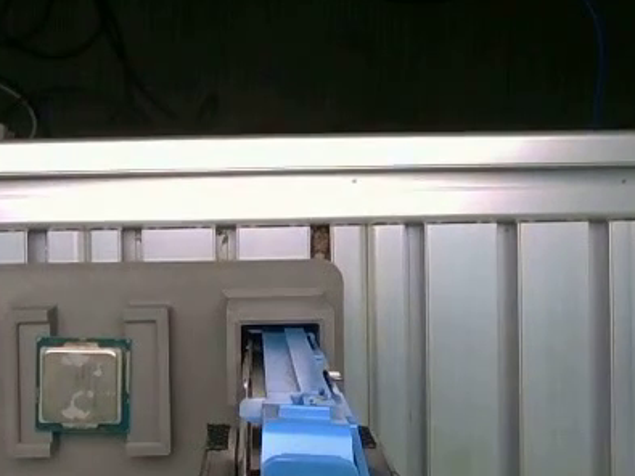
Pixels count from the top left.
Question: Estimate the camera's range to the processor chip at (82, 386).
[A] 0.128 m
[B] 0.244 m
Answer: [B] 0.244 m

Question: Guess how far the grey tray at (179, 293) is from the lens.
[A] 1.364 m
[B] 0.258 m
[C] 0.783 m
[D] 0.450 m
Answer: [B] 0.258 m

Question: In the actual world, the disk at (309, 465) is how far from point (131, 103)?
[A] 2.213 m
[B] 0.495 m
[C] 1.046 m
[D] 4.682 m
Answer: [C] 1.046 m

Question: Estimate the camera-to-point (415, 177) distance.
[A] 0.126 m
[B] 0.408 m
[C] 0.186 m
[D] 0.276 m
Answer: [D] 0.276 m

